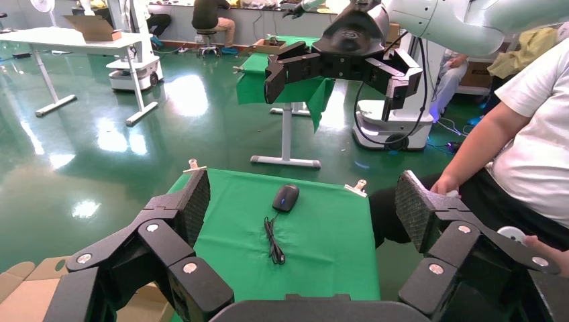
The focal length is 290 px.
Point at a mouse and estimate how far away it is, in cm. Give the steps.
Location: (286, 198)
Endpoints: (280, 212), (291, 184)
Size in the image = √((291 - 280)² + (212 - 184)²) = 30 px
Physical size ≈ 9.1 cm
Distance = focal length × physical size / size in the image = 290 × 9.1 / 30 = 88.0 cm
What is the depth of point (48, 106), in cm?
259.0
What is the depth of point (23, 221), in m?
1.491
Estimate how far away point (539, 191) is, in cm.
58.2
